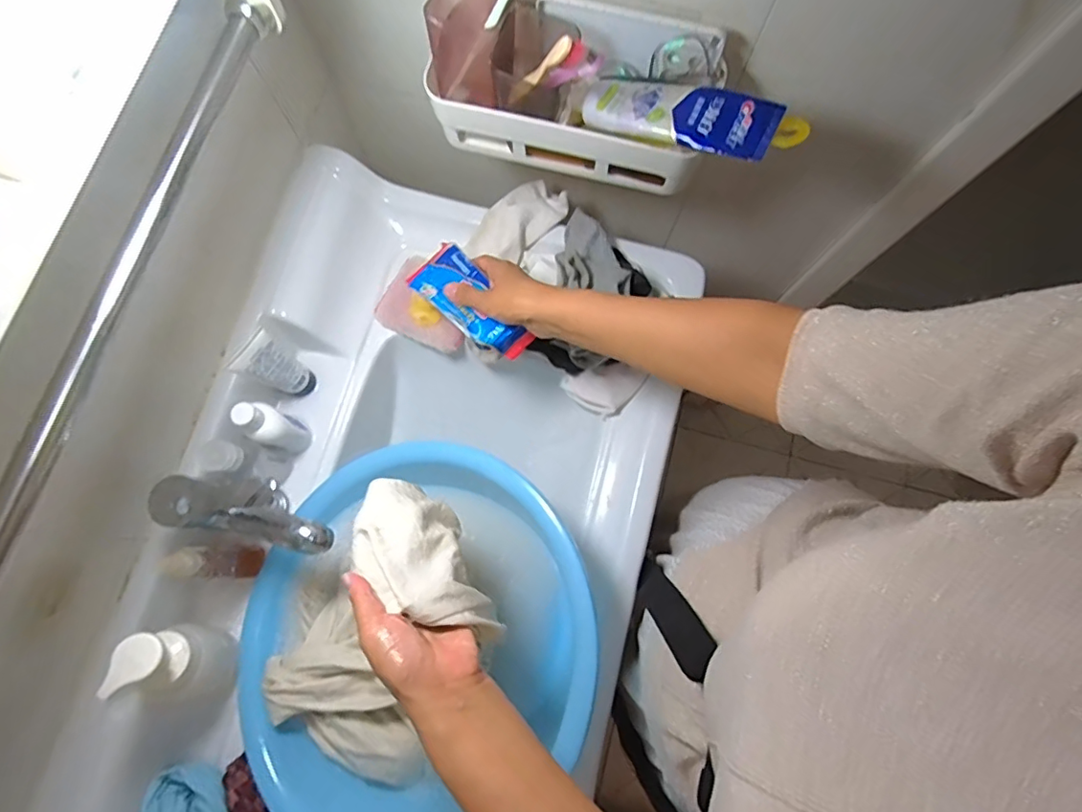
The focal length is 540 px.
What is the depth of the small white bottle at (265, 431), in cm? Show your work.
Edge pixels: (232, 407), (308, 447)
Real size ≈ 9.1 cm
Apparent size = √((308 - 232)² + (447 - 407)²) = 86 px
Depth = focal length × real size / apparent size = 540 × 9.1 / 86 = 57.1 cm
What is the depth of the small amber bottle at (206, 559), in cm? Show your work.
Edge pixels: (161, 560), (264, 560)
Real size ≈ 9.9 cm
Apparent size = 264 - 161 = 103 px
Depth = focal length × real size / apparent size = 540 × 9.9 / 103 = 51.9 cm
